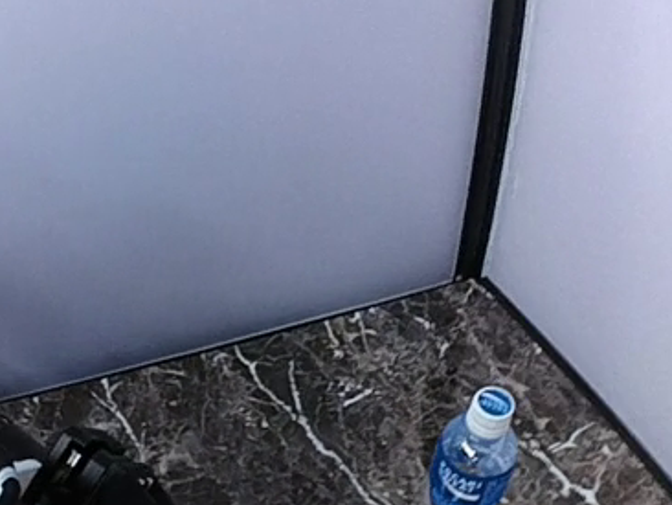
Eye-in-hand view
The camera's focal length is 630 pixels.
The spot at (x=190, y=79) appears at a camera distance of 60 centimetres.
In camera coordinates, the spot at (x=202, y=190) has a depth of 67 centimetres.
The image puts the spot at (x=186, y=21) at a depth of 57 centimetres.
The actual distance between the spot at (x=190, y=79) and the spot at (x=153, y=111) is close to 5 centimetres.
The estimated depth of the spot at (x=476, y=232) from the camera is 87 centimetres.
